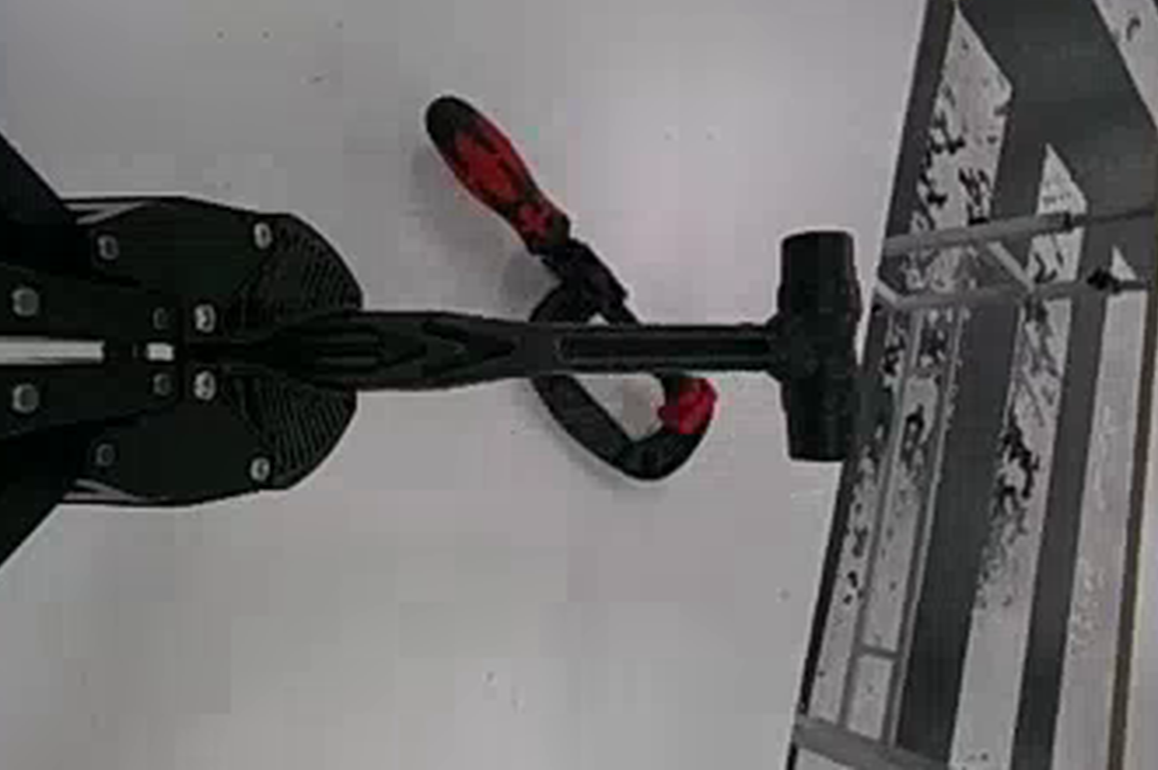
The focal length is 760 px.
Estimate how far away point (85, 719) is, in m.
0.236
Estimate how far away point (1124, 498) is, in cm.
306.9
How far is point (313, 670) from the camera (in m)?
0.283
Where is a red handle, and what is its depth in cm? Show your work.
Position in the image: (484, 162)
Endpoints: (431, 107), (564, 241)
Apparent span = sqrt((564 - 431)^2 + (241 - 107)^2) = 189 px
True span: about 7.5 cm
Depth = focal length * true span / apparent span = 760 * 7.5 / 189 = 30.2 cm
